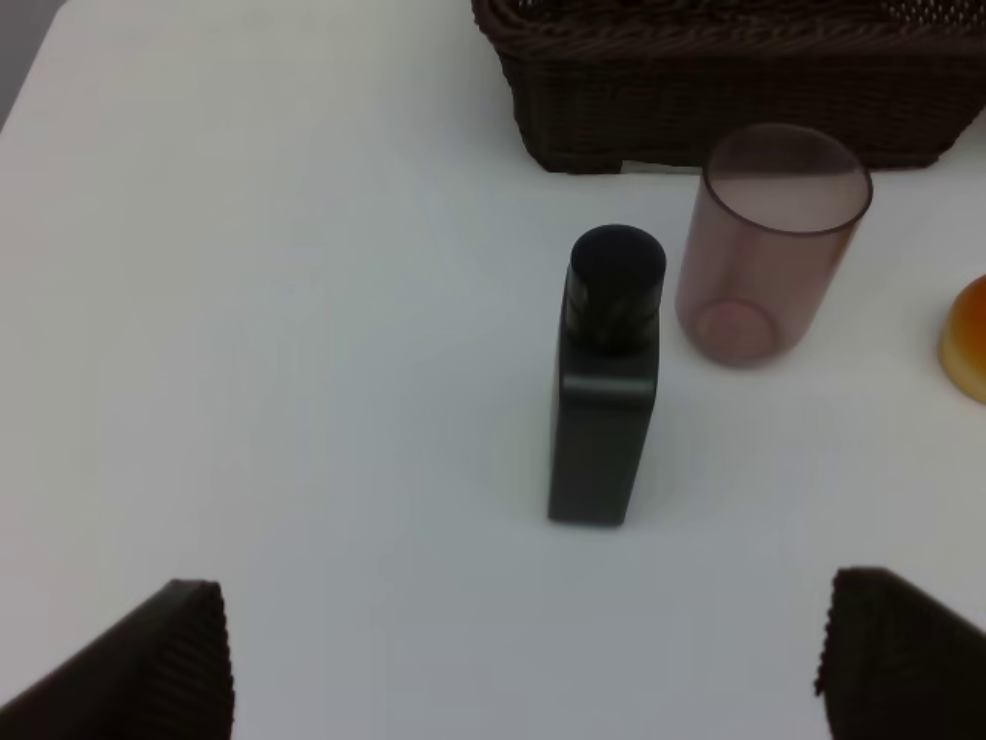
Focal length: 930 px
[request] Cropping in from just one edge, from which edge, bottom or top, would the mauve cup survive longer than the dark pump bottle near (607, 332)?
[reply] bottom
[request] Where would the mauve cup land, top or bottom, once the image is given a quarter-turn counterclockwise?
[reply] top
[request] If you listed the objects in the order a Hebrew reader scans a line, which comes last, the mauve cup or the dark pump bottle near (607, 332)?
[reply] the dark pump bottle
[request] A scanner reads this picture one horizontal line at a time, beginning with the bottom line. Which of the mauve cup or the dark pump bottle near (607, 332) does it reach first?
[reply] the dark pump bottle
